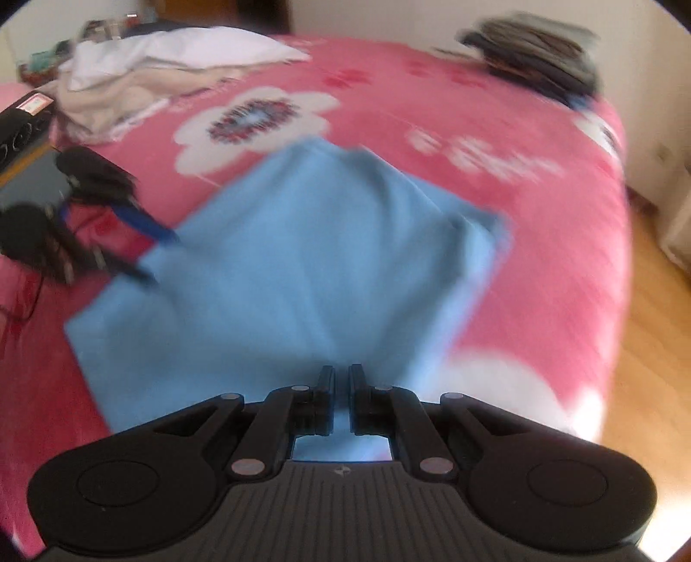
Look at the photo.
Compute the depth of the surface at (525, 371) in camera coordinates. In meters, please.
Looks like 0.172 m.
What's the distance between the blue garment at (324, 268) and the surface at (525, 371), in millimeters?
That's roughly 147 mm.
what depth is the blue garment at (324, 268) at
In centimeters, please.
Its depth is about 21.5 cm.
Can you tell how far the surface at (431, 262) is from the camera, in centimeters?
Depth: 20.7 cm.
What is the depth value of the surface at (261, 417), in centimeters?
Looks like 7.5 cm.
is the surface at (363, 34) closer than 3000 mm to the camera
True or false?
true
